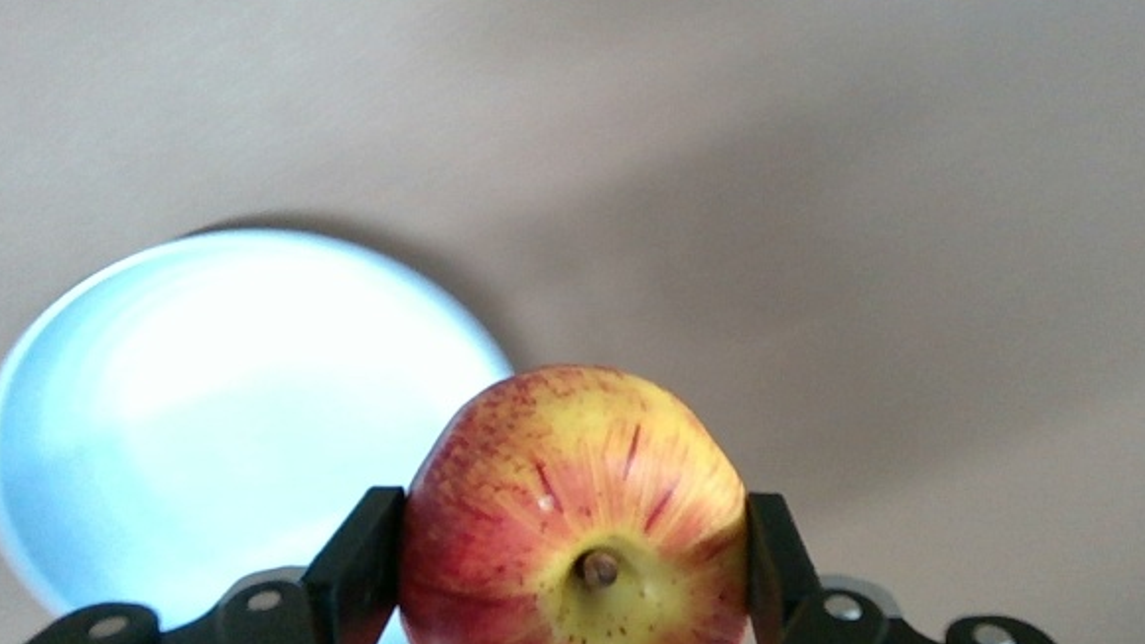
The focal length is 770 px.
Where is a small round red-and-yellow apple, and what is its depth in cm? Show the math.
Pixel: (574, 568)
Opposite edges: (403, 546), (745, 546)
Apparent size = 745 - 403 = 342 px
Actual size ~ 6.1 cm
Distance = focal length * actual size / apparent size = 770 * 6.1 / 342 = 13.7 cm
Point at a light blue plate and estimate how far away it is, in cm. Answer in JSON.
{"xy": [203, 406], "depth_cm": 30.6}
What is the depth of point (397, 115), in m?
0.290
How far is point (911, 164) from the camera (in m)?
0.323
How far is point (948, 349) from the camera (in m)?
0.350
